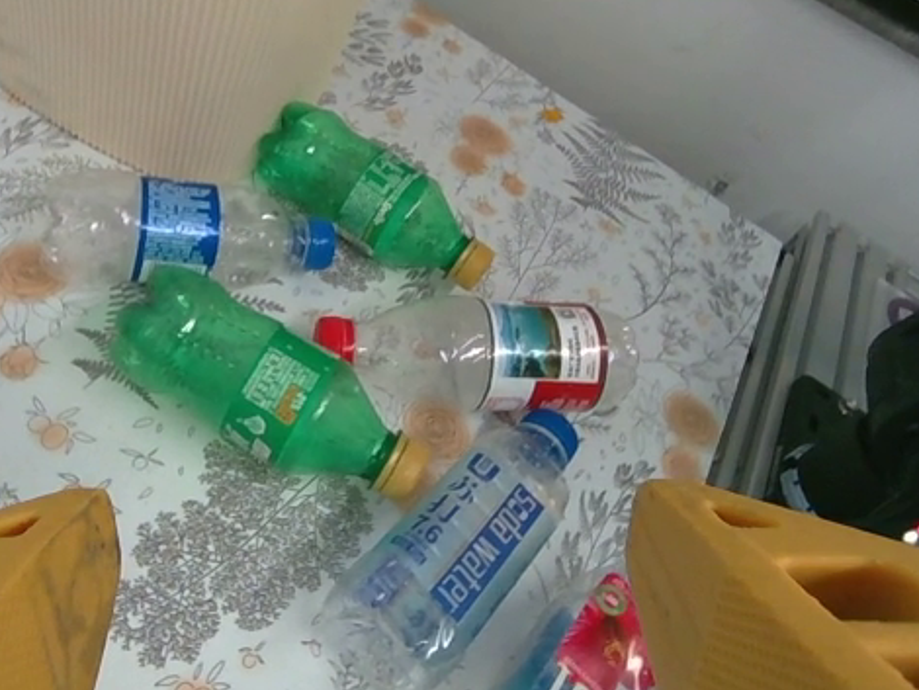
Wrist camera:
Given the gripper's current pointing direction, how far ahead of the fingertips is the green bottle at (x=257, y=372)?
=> 21.8 centimeters
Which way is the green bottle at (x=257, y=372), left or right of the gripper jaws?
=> Left
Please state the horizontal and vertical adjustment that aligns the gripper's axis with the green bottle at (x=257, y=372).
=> 5.0 centimeters left, then 13.3 centimeters down
